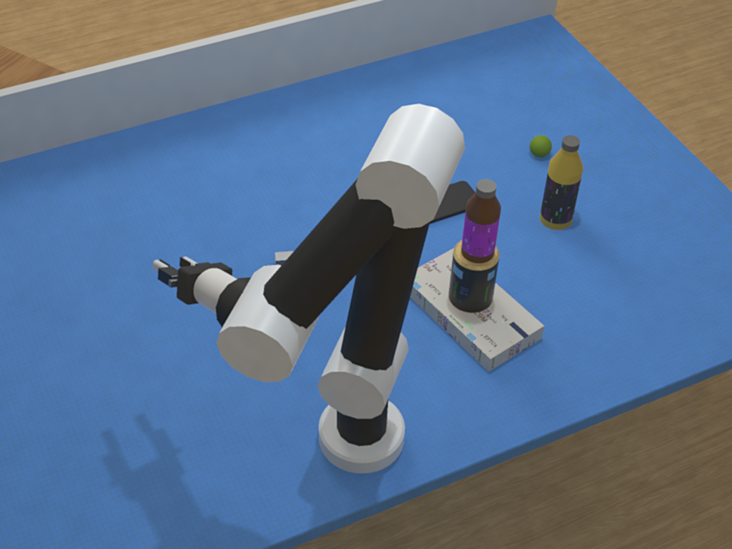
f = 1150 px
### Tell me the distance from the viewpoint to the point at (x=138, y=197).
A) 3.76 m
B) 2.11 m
B) 2.11 m

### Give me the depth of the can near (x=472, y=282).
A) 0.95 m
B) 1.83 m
B) 1.83 m

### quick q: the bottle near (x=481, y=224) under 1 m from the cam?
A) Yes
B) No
B) No

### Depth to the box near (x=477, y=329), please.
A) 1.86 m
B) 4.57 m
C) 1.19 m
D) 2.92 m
A) 1.86 m

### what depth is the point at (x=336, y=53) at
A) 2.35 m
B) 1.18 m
A) 2.35 m

